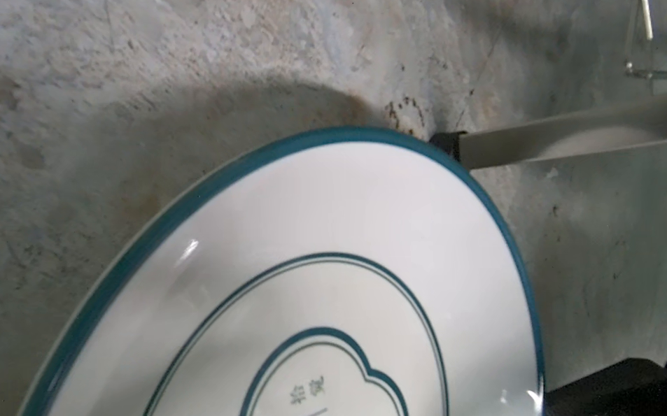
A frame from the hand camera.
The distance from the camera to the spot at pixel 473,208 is 16.8 cm.
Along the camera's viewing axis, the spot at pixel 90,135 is 10.1 cm out.
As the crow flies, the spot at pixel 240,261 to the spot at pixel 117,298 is 3.4 cm.
